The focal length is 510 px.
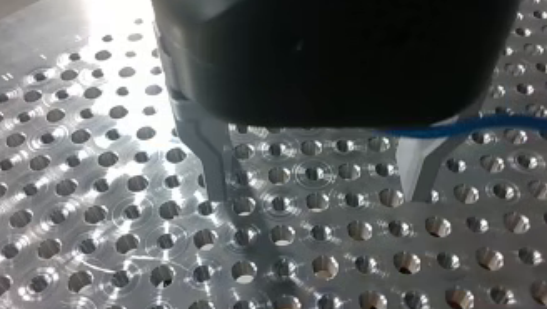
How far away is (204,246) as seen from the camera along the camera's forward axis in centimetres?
19.0

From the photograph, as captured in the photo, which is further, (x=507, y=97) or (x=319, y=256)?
(x=507, y=97)

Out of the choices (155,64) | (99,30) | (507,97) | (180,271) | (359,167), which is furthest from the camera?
(99,30)

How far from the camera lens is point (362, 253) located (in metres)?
0.178

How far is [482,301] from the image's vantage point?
0.538 feet

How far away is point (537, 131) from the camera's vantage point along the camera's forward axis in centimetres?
21.2

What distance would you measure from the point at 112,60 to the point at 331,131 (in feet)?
0.390

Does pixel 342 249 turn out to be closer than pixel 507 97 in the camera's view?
Yes

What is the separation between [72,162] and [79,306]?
2.64 inches

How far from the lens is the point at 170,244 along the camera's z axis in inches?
7.28

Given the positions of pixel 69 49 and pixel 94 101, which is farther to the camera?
pixel 69 49

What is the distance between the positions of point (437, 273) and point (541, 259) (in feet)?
0.119

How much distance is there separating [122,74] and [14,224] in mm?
90

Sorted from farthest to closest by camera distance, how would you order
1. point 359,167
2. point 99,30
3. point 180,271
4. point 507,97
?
1. point 99,30
2. point 507,97
3. point 359,167
4. point 180,271

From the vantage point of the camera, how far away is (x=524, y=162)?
204 millimetres

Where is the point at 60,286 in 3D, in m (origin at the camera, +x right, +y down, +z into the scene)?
(-0.074, 0.046, 0.175)

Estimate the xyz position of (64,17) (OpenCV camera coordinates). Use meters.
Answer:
(-0.116, -0.075, 0.285)

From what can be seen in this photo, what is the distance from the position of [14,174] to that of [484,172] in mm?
190

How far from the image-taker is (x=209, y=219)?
0.191 meters

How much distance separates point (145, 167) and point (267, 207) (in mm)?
55

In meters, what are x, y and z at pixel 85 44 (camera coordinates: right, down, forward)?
(-0.098, -0.057, 0.268)

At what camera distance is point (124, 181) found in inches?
8.10

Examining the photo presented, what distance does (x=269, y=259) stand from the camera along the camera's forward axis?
178 mm
